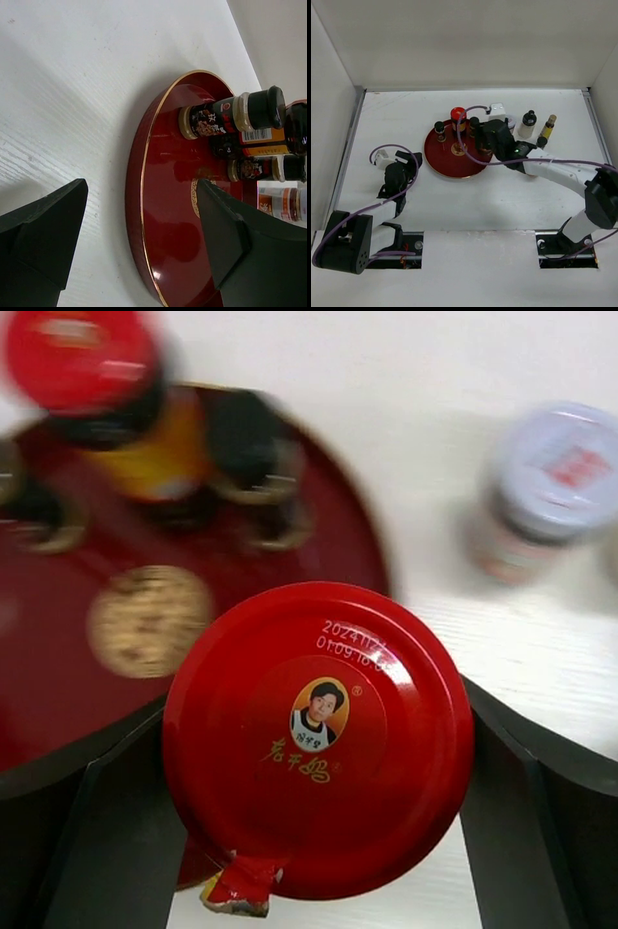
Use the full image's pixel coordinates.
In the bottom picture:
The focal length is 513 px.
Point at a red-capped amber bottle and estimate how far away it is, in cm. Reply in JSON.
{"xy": [82, 370], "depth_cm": 19.6}
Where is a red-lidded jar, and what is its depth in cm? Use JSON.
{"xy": [316, 741], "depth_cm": 10.0}
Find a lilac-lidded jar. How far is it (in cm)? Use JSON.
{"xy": [560, 472], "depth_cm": 22.4}
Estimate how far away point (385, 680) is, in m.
0.104
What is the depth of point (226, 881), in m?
0.092
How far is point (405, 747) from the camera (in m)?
0.102
